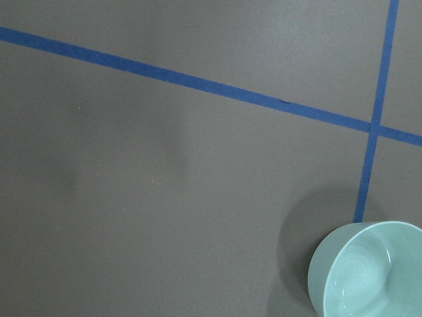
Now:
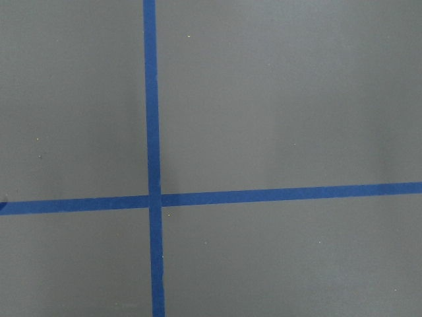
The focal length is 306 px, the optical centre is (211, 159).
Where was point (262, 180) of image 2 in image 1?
[33, 26]
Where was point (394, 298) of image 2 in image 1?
[152, 192]
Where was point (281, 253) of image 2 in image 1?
[34, 110]
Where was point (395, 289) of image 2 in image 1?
[155, 182]
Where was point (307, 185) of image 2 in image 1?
[84, 47]
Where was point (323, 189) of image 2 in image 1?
[101, 57]
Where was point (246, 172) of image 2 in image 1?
[16, 11]
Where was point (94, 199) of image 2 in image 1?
out of view
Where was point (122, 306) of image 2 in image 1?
out of view
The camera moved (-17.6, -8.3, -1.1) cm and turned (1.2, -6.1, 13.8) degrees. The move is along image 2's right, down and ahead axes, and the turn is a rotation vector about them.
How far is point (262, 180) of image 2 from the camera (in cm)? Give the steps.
Match in image 1: (33, 26)
Lens distortion: small
Corrected for the turn = (33, 26) rotated by (-1.2, 6.1, -13.8) degrees = (52, 80)
Parallax in x = 52 - 262 = -210 px
Pixels from centre = 52 - 211 = -159 px
Depth = (focal length * move right - pixels from centre * move ahead) / parallax = (306 * (-17.6) - (-159) * (-1.1)) / (-210) = (-5385.6 - 174.9) / (-210) = -5560.5 / (-210) = 26.5 cm
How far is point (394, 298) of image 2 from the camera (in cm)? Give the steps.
Match in image 1: (152, 192)
Lens distortion: small
Corrected for the turn = (152, 192) rotated by (-1.2, 6.1, -13.8) degrees = (195, 207)
Parallax in x = 195 - 394 = -199 px
Pixels from centre = 195 - 211 = -16 px
Depth = (focal length * move right - pixels from centre * move ahead) / parallax = (306 * (-17.6) - (-16) * (-1.1)) / (-199) = (-5385.6 - 17.6) / (-199) = -5403.2 / (-199) = 27.2 cm
